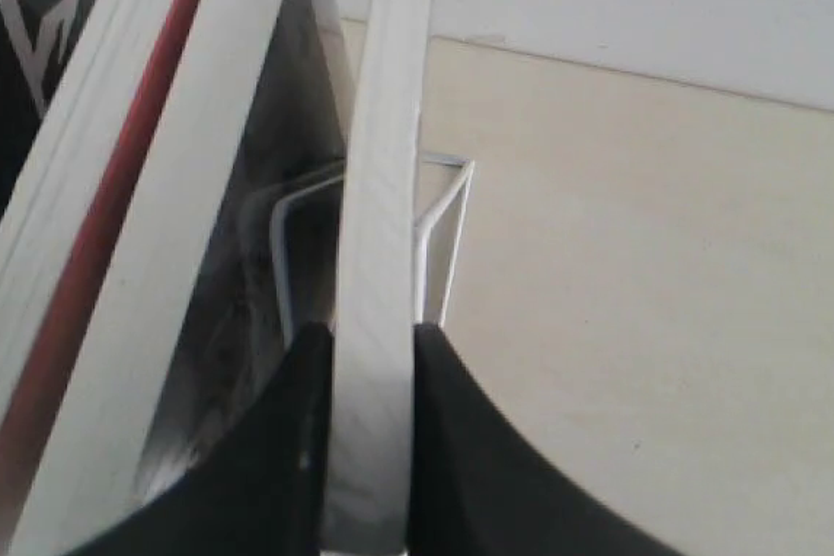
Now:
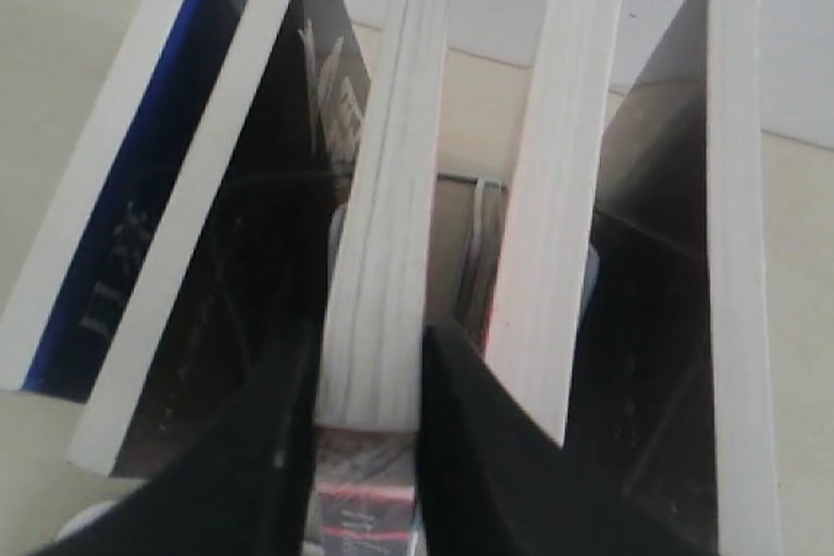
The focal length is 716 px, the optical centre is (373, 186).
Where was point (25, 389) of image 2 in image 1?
out of view
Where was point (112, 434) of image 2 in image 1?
out of view
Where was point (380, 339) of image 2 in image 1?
moved
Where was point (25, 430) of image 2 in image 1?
out of view
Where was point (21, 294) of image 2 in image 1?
out of view
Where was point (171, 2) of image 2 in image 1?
out of view
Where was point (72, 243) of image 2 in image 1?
out of view
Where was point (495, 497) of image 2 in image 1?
on the gripper
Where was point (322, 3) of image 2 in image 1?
out of view
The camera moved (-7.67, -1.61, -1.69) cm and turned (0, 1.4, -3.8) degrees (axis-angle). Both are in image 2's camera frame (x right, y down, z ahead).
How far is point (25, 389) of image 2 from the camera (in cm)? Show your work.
Match in image 1: out of view, so can't triangulate
Estimated depth ≈ 15.0 cm
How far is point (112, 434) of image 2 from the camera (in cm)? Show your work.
Match in image 1: out of view, so can't triangulate
Estimated depth ≈ 14.3 cm
